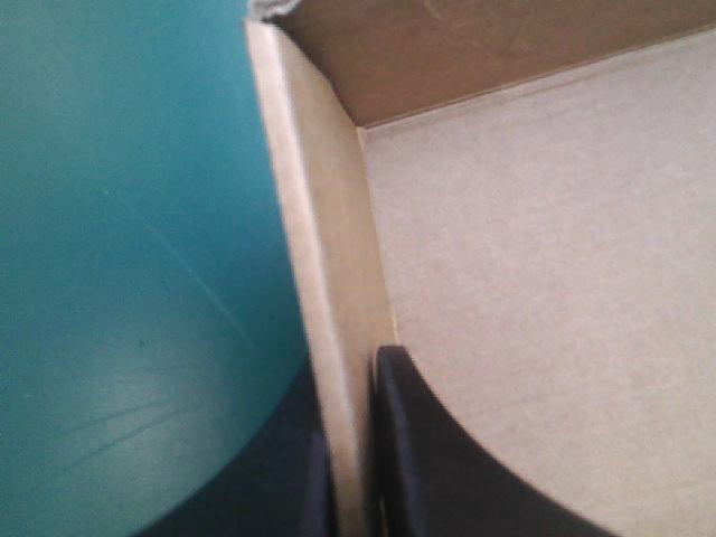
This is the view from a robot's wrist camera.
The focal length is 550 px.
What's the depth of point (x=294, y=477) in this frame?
approximately 7.1 centimetres
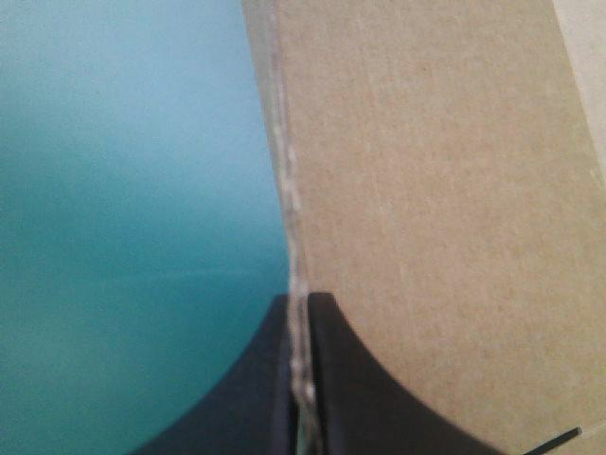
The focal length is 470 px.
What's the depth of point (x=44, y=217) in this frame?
approximately 27.0 centimetres
